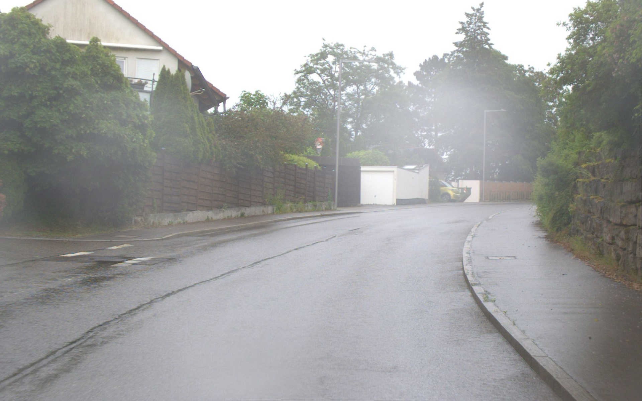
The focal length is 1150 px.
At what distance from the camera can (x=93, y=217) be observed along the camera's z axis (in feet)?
100

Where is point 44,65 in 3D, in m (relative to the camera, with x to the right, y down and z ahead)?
(-6.29, -2.97, 26.24)

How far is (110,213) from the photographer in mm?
30983

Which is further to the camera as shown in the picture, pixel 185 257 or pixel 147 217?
pixel 147 217

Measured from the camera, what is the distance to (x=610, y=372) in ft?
29.6

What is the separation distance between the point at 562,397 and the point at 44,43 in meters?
20.8

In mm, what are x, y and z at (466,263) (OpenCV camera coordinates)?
(2868, 1300, 22192)

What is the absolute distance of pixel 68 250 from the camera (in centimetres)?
2335

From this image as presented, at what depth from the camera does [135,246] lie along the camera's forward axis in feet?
85.2

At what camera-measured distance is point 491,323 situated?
1295 cm

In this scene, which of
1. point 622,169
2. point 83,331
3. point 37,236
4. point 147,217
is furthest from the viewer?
point 147,217

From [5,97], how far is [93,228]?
4073 mm

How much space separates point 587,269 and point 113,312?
31.1 ft

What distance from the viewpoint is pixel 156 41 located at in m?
40.9

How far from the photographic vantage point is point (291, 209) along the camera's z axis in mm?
49563

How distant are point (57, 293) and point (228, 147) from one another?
84.0ft

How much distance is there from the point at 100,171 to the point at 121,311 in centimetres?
1580

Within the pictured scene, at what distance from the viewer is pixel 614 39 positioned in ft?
56.3

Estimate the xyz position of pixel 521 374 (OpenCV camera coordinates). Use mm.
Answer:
(1697, 1479, 9582)

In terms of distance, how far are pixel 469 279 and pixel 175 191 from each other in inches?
673

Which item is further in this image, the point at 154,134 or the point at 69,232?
the point at 154,134

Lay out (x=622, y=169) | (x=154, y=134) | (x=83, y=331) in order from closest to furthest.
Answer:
(x=83, y=331) → (x=622, y=169) → (x=154, y=134)
